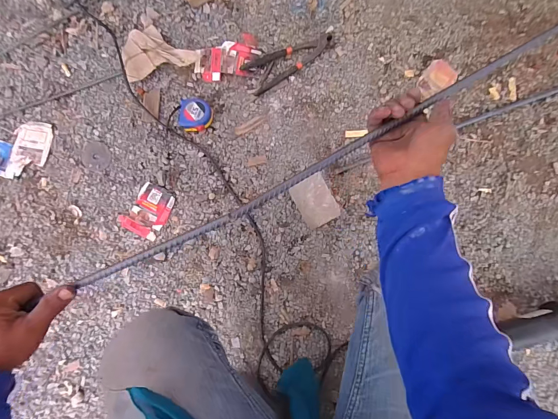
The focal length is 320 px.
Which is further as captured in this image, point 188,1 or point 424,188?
point 188,1

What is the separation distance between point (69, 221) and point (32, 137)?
217 mm

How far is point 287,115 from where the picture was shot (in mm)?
734

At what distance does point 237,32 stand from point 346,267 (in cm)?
59.2

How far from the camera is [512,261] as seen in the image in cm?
68.7

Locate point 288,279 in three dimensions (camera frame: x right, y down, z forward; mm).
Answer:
(21, 152, 696)

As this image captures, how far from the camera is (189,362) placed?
1.261ft

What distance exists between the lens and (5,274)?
0.694 metres

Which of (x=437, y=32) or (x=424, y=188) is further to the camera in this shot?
(x=437, y=32)

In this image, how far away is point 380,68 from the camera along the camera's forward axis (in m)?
0.738

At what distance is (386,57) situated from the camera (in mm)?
738

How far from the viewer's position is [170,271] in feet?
2.307

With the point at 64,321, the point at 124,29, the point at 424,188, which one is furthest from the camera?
the point at 124,29

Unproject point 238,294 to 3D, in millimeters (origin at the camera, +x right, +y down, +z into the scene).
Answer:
(-87, 182, 696)

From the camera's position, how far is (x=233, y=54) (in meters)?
0.739

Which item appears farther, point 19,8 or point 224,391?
point 19,8

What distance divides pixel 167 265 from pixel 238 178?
0.808 feet

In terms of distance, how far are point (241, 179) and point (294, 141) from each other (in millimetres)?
148

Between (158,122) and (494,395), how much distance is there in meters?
0.739

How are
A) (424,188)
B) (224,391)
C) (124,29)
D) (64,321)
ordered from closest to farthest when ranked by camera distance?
(424,188)
(224,391)
(64,321)
(124,29)

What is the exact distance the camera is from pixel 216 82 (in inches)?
29.21

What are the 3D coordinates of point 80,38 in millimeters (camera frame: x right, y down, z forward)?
(-464, -400, 755)

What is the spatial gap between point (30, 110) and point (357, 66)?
76.5 cm
